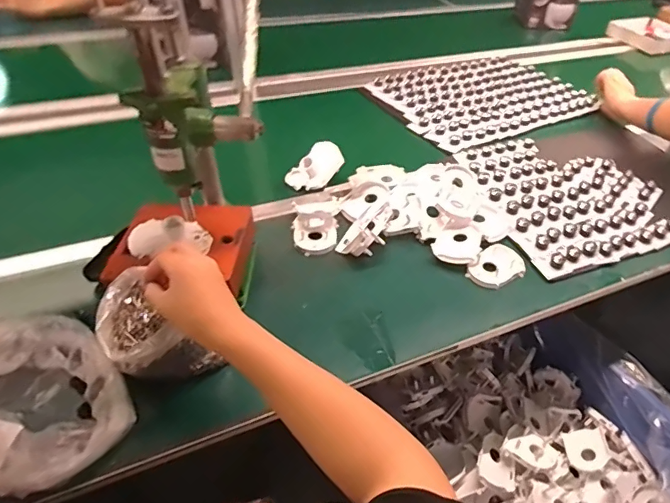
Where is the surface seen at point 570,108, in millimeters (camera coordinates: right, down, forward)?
(556, -337, 1080)

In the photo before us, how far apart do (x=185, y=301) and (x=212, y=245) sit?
0.192 meters

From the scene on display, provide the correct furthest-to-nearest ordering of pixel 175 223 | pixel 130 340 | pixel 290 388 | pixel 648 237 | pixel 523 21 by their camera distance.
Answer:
pixel 523 21
pixel 648 237
pixel 175 223
pixel 130 340
pixel 290 388

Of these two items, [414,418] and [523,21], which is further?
[523,21]

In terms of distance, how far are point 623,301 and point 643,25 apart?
1.068 metres

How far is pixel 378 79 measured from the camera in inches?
47.47

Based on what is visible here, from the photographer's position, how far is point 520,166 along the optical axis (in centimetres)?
88.6

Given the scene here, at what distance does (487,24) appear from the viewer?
1.625 metres

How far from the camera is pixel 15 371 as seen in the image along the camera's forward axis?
576 mm

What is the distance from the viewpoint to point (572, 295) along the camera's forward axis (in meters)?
0.654

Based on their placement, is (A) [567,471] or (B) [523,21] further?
(B) [523,21]

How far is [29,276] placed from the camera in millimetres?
712

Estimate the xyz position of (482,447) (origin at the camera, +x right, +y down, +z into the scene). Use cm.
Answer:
(22.8, 30.3, 70.1)

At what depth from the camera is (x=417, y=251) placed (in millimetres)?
720

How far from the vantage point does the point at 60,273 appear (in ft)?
2.366

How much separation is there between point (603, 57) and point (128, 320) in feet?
5.013

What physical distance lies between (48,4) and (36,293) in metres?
1.168

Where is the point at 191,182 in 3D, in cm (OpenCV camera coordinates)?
(-16.4, -7.9, 59.9)

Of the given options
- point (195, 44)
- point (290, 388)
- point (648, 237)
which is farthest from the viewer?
point (195, 44)

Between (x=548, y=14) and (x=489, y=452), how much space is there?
4.705 ft

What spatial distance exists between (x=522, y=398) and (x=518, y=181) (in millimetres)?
387

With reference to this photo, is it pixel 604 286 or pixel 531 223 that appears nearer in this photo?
pixel 604 286

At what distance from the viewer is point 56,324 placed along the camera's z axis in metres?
0.586
